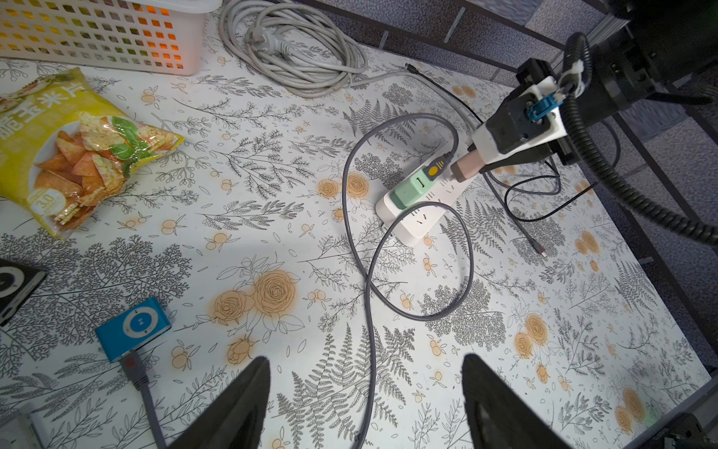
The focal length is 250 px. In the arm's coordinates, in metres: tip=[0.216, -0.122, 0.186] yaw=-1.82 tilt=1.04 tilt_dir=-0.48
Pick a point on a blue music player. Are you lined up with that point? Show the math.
Blue music player: pixel (133, 328)
Going straight down, the gripper lands at: (296, 374)
Gap right in the image ~ -0.133 m
Gap up in the image ~ 0.029 m
Image right, in the arm's axes = (cos(yaw), sin(yaw)) = (cos(-1.82), sin(-1.82)) = (-0.247, -0.969)
Image up, in the arm's axes = (-sin(yaw), cos(yaw)) = (0.969, -0.247)
Move = gap right * image right + gap up * image up = -0.133 * (-0.247, -0.969) + 0.029 * (0.969, -0.247) = (0.061, 0.122) m
Goal = tip + move = (0.216, -0.122) + (0.061, 0.122) = (0.277, 0.000) m
Length of the move = sqrt(0.061**2 + 0.122**2) = 0.136 m
Lined up (within 0.02 m)? 0.136 >= 0.02, so no
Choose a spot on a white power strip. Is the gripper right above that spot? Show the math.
White power strip: pixel (415, 226)
Going straight down, the gripper lands at: (296, 374)
Gap right in the image ~ 0.128 m
Gap up in the image ~ 0.154 m
Image right, in the arm's axes = (cos(yaw), sin(yaw)) = (cos(-1.82), sin(-1.82)) = (-0.247, -0.969)
Image up, in the arm's axes = (-sin(yaw), cos(yaw)) = (0.969, -0.247)
Move = gap right * image right + gap up * image up = 0.128 * (-0.247, -0.969) + 0.154 * (0.969, -0.247) = (0.118, -0.162) m
Goal = tip + move = (0.216, -0.122) + (0.118, -0.162) = (0.334, -0.284) m
Length of the move = sqrt(0.118**2 + (-0.162)**2) = 0.200 m
Lined up (within 0.02 m)? 0.200 >= 0.02, so no
